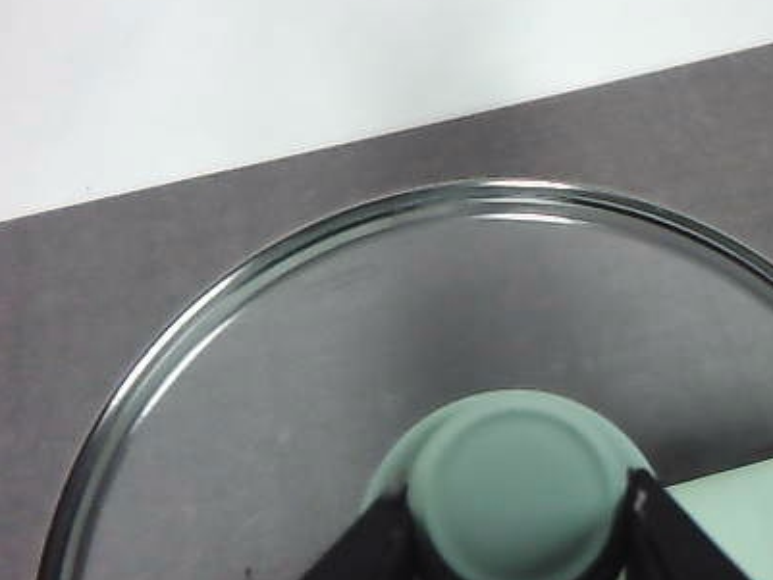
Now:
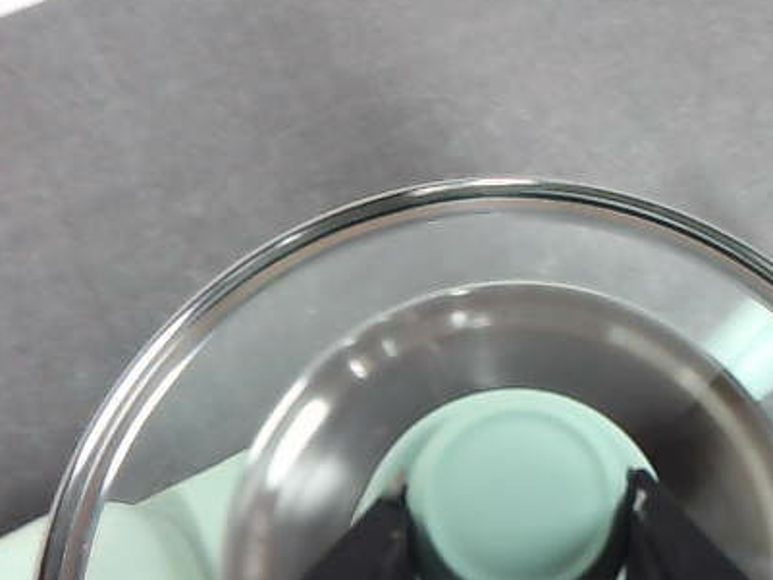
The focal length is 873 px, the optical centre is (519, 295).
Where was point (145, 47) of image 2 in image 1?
[742, 119]
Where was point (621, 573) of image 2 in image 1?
on the gripper
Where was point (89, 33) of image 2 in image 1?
[699, 103]
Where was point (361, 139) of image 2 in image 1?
out of view
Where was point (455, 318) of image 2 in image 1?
out of view
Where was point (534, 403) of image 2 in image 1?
moved
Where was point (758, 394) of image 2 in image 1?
out of view
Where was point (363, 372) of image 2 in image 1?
out of view
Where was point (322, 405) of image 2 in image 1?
out of view
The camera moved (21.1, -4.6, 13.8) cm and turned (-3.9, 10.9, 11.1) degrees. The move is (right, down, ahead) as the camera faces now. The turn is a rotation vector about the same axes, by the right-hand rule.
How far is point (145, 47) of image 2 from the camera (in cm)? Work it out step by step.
Match in image 1: (742, 119)
Lens distortion: small
With the camera's turn undone = (742, 119) rotated by (3.9, -10.9, -11.1) degrees = (532, 38)
Shift in x = 532 - 145 = 387 px
Pixels from centre = 532 - 519 = 13 px
Depth = (focal length * move right - pixels from centre * move ahead) / shift = (873 * 21.1 - 13 * 13.8) / 387 = (18420.3 - 179.4) / 387 = 18240.9 / 387 = 47.1 cm
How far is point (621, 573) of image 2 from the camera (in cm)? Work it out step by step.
Match in image 1: it moves with the camera, so can't triangulate
Depth ≈ 9.8 cm
